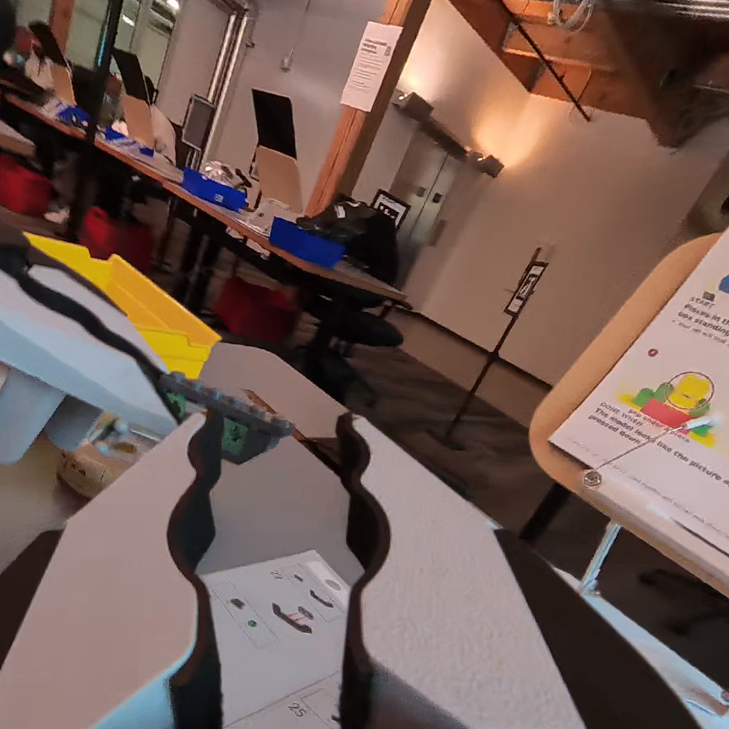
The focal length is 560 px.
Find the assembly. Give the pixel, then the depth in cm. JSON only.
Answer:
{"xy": [249, 420], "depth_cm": 16.7}

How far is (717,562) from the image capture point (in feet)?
1.256

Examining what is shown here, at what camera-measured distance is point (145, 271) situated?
13.177 feet

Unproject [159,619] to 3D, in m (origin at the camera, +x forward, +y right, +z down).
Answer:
(0.069, -0.029, 0.036)

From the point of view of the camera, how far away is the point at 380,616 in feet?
0.241

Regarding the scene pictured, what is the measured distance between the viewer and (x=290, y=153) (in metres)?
2.532

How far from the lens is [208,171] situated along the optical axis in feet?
10.186

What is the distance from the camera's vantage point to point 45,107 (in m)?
4.163

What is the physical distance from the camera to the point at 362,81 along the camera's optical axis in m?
3.694

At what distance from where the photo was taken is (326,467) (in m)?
0.594
